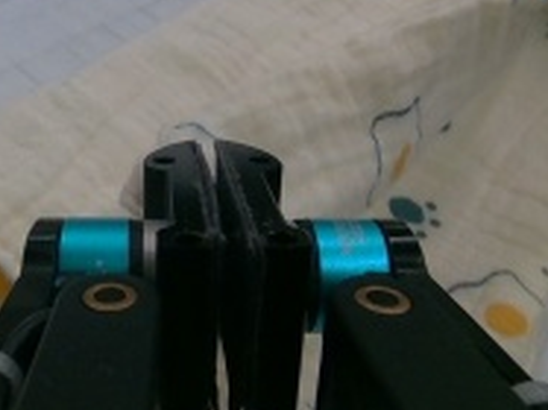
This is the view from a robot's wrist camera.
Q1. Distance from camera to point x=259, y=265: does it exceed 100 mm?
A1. Nope

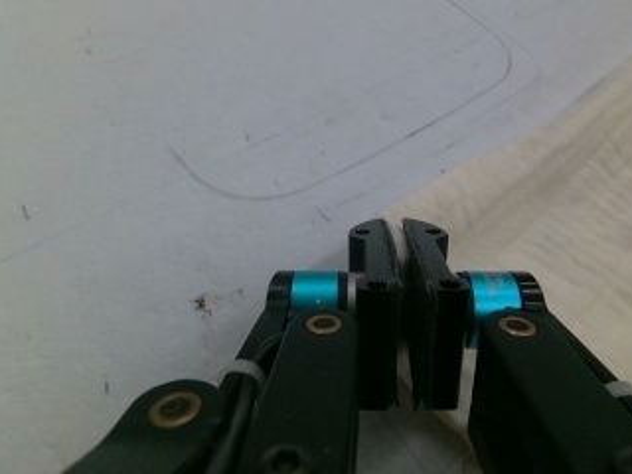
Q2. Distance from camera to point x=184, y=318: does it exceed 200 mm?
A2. Nope

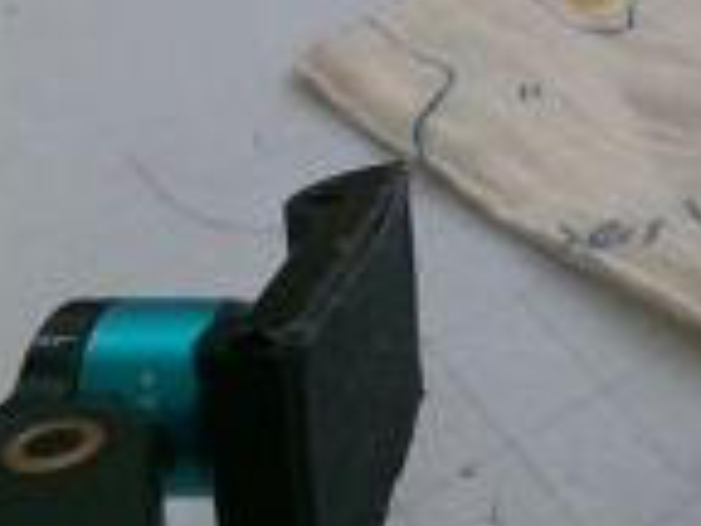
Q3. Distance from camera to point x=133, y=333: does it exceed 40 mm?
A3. Yep

